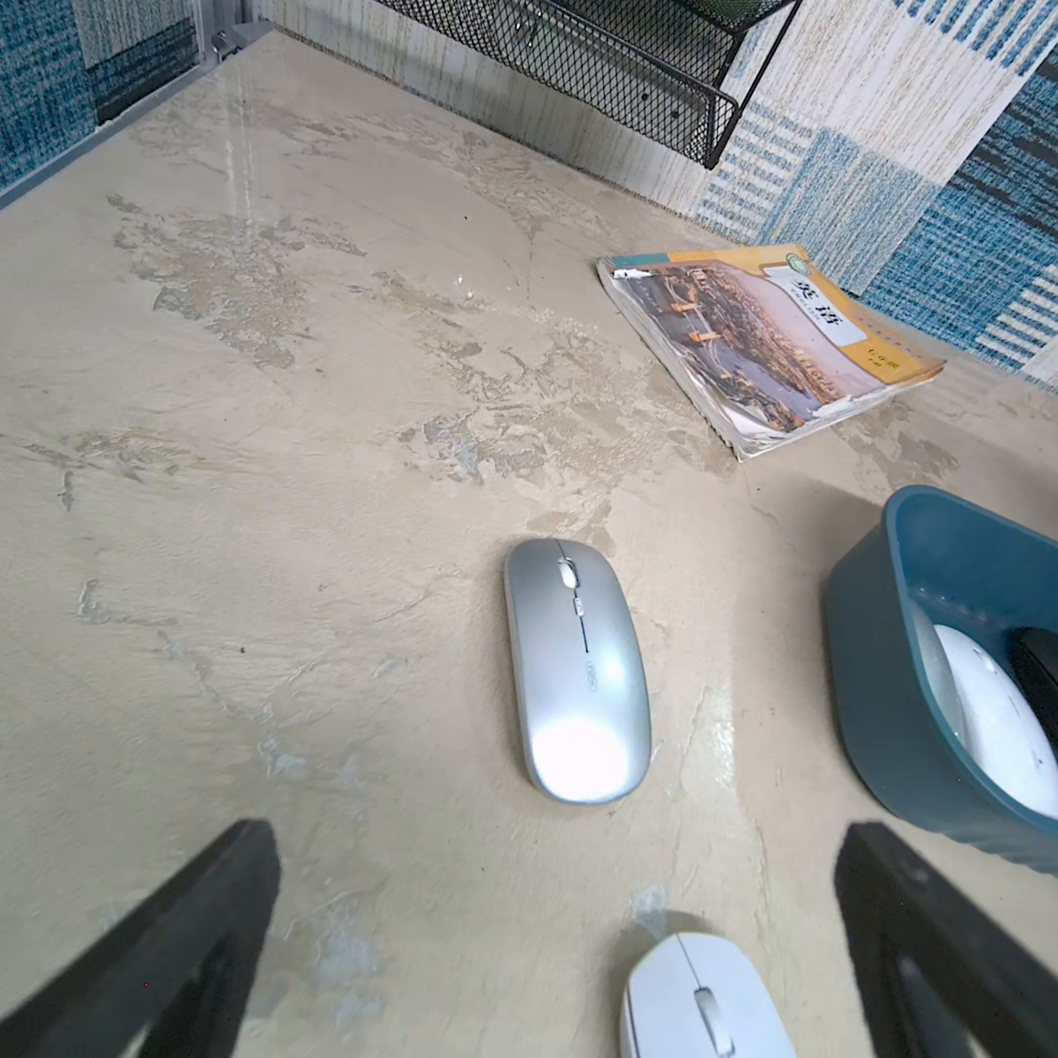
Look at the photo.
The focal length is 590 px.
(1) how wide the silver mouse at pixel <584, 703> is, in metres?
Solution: 0.053
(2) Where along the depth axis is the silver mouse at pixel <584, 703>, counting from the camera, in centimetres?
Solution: 23.1
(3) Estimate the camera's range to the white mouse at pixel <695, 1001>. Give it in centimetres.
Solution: 19.0
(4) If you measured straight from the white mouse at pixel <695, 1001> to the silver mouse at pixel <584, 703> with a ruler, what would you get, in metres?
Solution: 0.094
